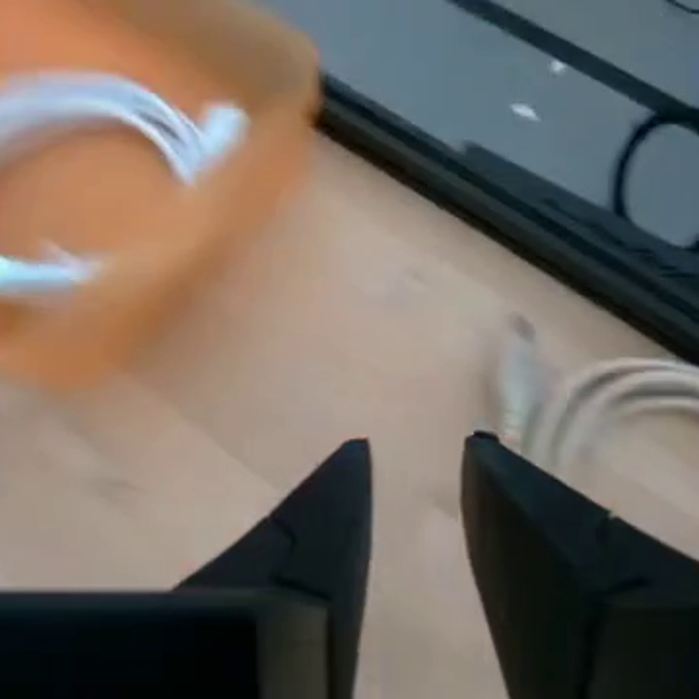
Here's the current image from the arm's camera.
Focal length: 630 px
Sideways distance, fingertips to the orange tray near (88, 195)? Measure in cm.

left 14.2 centimeters

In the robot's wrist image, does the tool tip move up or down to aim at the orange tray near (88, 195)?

up

